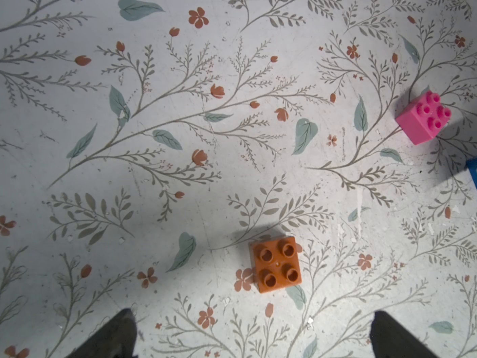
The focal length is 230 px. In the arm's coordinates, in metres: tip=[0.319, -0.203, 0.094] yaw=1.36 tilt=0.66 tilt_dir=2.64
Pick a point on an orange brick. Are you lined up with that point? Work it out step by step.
Orange brick: pixel (276, 266)
Going straight down, the gripper lands at: (237, 283)
Gap right in the image ≈ 0.025 m
Gap up in the image ≈ 0.013 m
Image right, in the arm's axes = (cos(yaw), sin(yaw)) = (cos(1.36), sin(1.36)) = (0.209, 0.978)
Image up, in the arm's axes = (-sin(yaw), cos(yaw)) = (-0.978, 0.209)
Move = gap right × image right + gap up × image up = 0.025 × (0.209, 0.978) + 0.013 × (-0.978, 0.209) = (-0.007, 0.027) m
Target = tip + move = (0.319, -0.203) + (-0.007, 0.027) = (0.312, -0.176) m
Distance to move = √((-0.007)² + 0.027²) = 0.028 m
Lined up (within 0.02 m)? 0.028 ≥ 0.02, so no
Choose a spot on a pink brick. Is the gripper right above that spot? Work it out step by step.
Pink brick: pixel (424, 117)
Going straight down, the gripper lands at: (237, 283)
Gap right in the image ≈ 0.161 m
Gap up in the image ≈ 0.130 m
Image right, in the arm's axes = (cos(yaw), sin(yaw)) = (cos(1.36), sin(1.36)) = (0.209, 0.978)
Image up, in the arm's axes = (-sin(yaw), cos(yaw)) = (-0.978, 0.209)
Move = gap right × image right + gap up × image up = 0.161 × (0.209, 0.978) + 0.130 × (-0.978, 0.209) = (-0.093, 0.185) m
Target = tip + move = (0.319, -0.203) + (-0.093, 0.185) = (0.226, -0.018) m
Distance to move = √((-0.093)² + 0.185²) = 0.207 m
Lined up (within 0.02 m)? 0.207 ≥ 0.02, so no
